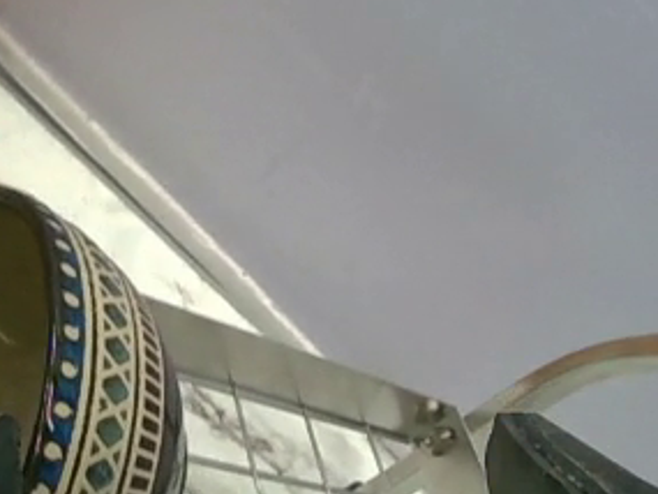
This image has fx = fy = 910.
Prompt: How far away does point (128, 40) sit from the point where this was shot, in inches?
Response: 18.8 in or so.

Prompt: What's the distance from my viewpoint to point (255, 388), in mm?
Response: That's 347 mm.

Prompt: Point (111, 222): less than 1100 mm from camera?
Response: Yes

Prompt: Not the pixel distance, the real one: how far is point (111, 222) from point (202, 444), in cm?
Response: Around 12.3 cm.

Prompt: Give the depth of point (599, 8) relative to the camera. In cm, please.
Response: About 42.4 cm from the camera.

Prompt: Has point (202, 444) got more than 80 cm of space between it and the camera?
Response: No

